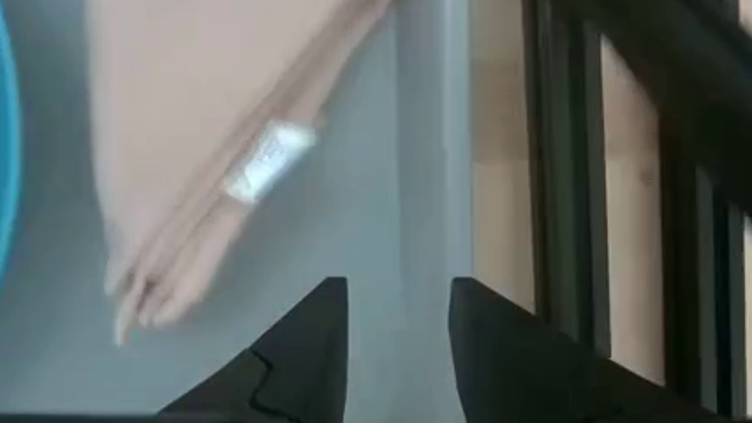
What's the move from fingertips to the napkin @ <221, 89>, per gripper axis?
=> left by 53 mm; up by 23 mm; forward by 98 mm
